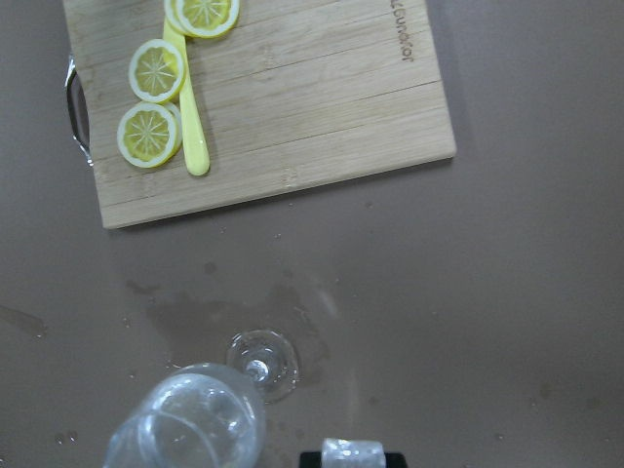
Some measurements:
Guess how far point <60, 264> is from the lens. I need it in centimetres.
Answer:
Looks like 45.2 cm.
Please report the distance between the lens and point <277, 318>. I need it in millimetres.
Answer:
Approximately 418 mm.
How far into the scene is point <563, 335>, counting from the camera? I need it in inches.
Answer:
It's about 15.0 in away.
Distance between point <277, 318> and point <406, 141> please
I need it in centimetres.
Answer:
Straight line: 19.6 cm.
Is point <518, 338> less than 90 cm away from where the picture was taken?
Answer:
yes
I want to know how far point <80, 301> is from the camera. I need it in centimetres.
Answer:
Point <80, 301> sits about 44.8 cm away.
